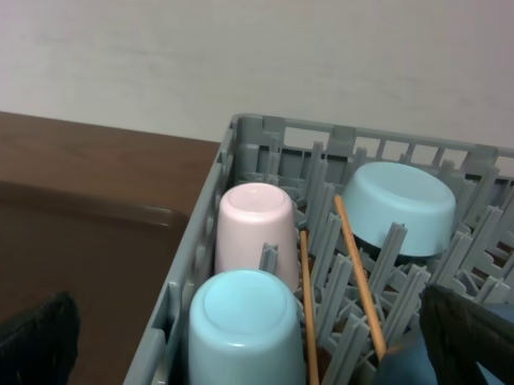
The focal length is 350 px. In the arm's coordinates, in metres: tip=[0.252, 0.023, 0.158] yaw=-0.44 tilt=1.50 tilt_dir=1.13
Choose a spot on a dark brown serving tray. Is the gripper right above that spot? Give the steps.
Dark brown serving tray: pixel (8, 242)
Going straight down, the gripper lands: below the image
Gap right in the image ≈ -0.226 m
Gap up in the image ≈ 0.211 m
Image right, in the arm's axes = (cos(yaw), sin(yaw)) = (cos(-0.44), sin(-0.44)) = (0.905, -0.426)
Image up, in the arm's axes = (-sin(yaw), cos(yaw)) = (0.426, 0.905)
Move = gap right * image right + gap up * image up = -0.226 * (0.905, -0.426) + 0.211 * (0.426, 0.905) = (-0.115, 0.287) m
Target = tip + move = (0.252, 0.023) + (-0.115, 0.287) = (0.137, 0.310) m
Distance to move = sqrt((-0.115)^2 + 0.287^2) = 0.309 m
Lined up (within 0.02 m)? 0.309 >= 0.02, so no
